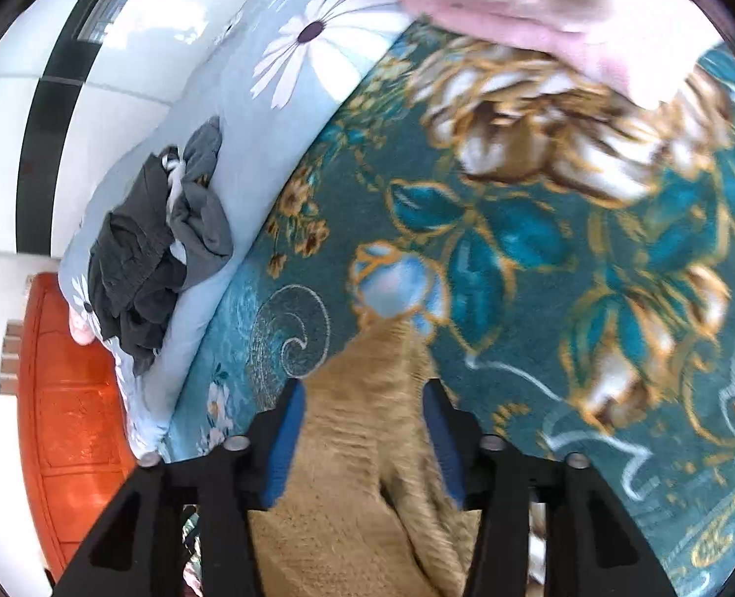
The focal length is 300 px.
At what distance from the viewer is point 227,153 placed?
30.1cm

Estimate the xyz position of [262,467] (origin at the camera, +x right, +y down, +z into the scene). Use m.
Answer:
(-0.027, 0.043, 0.066)

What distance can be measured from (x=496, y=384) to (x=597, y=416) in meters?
0.059

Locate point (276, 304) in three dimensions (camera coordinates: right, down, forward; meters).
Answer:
(-0.086, 0.005, 0.277)

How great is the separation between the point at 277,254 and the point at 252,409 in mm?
170

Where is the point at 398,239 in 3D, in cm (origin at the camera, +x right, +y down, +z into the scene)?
(2.0, -3.8, 19.3)

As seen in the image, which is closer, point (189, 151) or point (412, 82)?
point (412, 82)

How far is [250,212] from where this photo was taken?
288 mm

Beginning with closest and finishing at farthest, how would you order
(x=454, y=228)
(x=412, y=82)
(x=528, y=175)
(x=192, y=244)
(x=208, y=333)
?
(x=528, y=175) → (x=454, y=228) → (x=412, y=82) → (x=192, y=244) → (x=208, y=333)

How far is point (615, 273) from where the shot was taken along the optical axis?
0.107 m

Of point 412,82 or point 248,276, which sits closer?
point 412,82

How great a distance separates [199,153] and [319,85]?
0.647 feet

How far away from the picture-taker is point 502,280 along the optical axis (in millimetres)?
147

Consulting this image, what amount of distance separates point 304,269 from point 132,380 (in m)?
0.671

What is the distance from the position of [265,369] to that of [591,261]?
28.4cm

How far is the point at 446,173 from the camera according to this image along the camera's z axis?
172mm

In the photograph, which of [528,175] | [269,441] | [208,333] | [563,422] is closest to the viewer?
[269,441]

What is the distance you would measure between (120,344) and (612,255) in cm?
62.5

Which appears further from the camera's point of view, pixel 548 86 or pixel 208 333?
pixel 208 333

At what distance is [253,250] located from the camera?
31.6 cm

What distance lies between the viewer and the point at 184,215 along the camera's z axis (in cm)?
29.9

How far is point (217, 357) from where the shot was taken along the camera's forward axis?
36.4 cm

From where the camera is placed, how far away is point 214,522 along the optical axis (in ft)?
0.146
